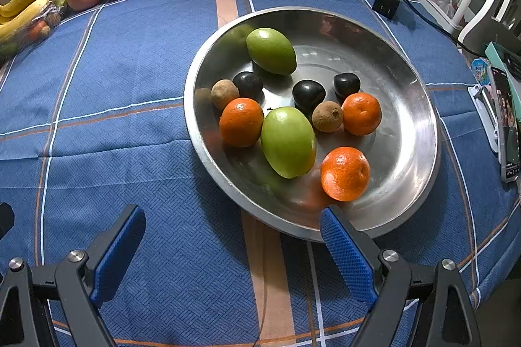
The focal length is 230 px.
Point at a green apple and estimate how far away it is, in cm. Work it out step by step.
Pixel: (288, 136)
Edge pixels: (277, 108), (299, 175)
Apparent size = sqrt((299 - 277)^2 + (175 - 108)^2) = 71 px
Physical size ≈ 5.0 cm
Distance from the camera = focal length * physical size / apparent size = 230 * 5.0 / 71 = 16.2 cm
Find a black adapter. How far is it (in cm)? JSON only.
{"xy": [385, 5], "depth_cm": 25.7}
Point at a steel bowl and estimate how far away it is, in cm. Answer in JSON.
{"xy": [330, 45], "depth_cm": 23.3}
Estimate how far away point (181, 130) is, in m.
0.199
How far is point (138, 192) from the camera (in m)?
0.178
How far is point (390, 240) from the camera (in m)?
0.148
